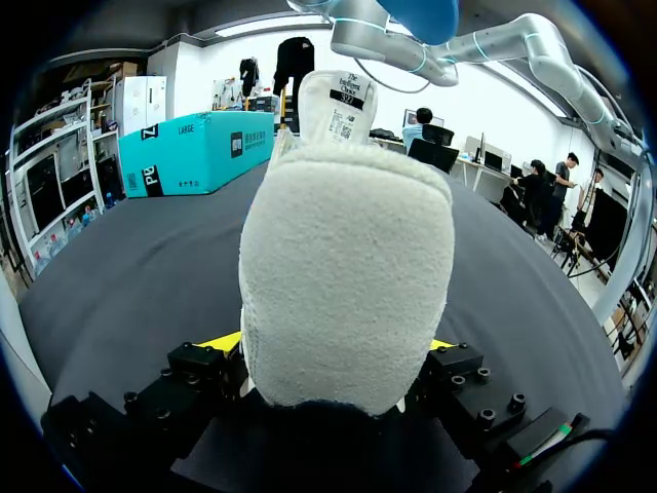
At what distance from the camera does the spot at column 200, row 96 appear?
The spot at column 200, row 96 sits about 2.31m away.

Can you tell how far the spot at column 434, row 125 is from the camera?
Approximately 1.42m.

Depth-wise, which is further back, the spot at column 440, row 129 or the spot at column 233, row 259?
The spot at column 440, row 129, it's more distant.

camera to the spot at column 342, row 388 distance pls
0.05m from the camera.

What's the distance between the spot at column 342, row 388 and the spot at column 440, row 129?
Just about 1.94m.

How far is the spot at column 453, row 154 from me, looking through this camera?
It's 1.50m away.

What's the range from the camera to the spot at column 186, row 290?
Estimated at 0.16m.

